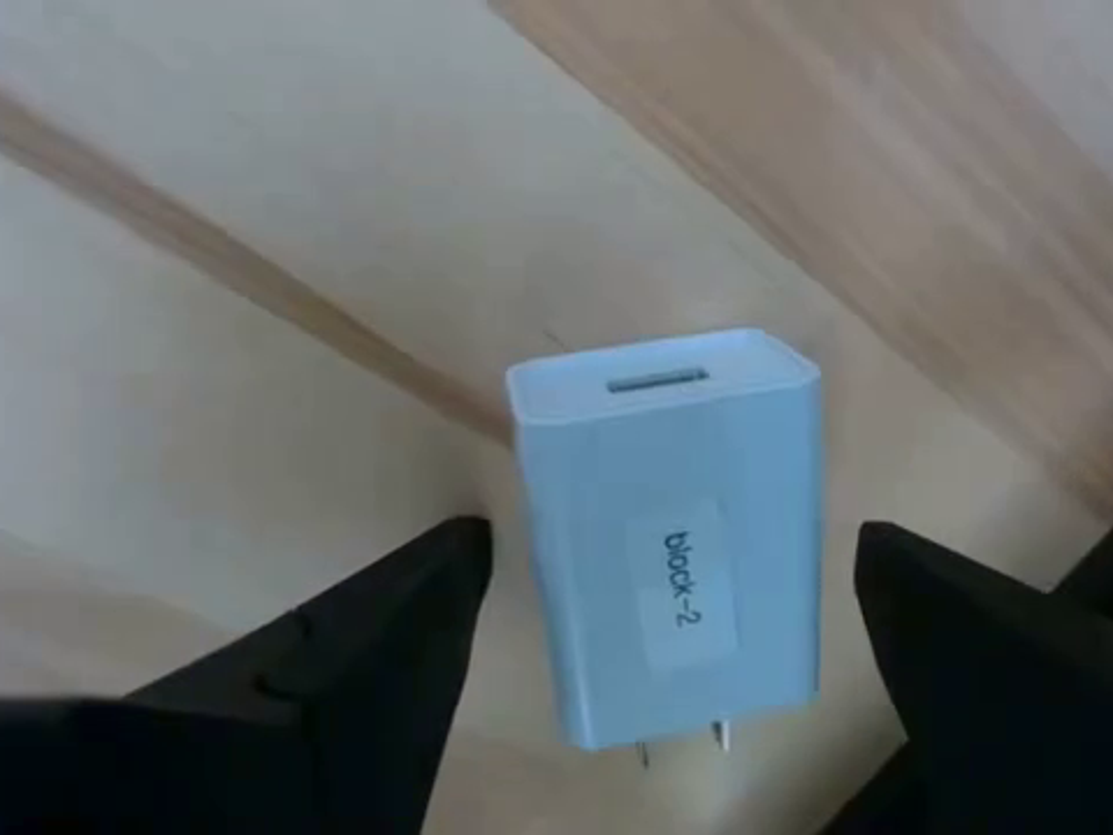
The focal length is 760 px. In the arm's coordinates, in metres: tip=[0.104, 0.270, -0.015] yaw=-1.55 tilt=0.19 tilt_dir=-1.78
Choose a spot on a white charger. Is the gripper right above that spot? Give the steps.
White charger: at (673, 539)
Going straight down, the gripper lands at: (673, 551)
Gap right in the image ≈ -0.006 m
Gap up in the image ≈ 0.015 m
Image right, in the arm's axes = (cos(yaw), sin(yaw)) = (cos(-1.55), sin(-1.55)) = (0.021, -1.000)
Image up, in the arm's axes = (-sin(yaw), cos(yaw)) = (1.000, 0.021)
Move = gap right × image right + gap up × image up = -0.006 × (0.021, -1.000) + 0.015 × (1.000, 0.021) = (0.015, 0.006) m
New position = tip + move = (0.104, 0.270) + (0.015, 0.006) = (0.119, 0.276) m
Distance to move = √(0.015² + 0.006²) = 0.016 m
Lined up (within 0.02 m)? 0.016 < 0.02, so yes
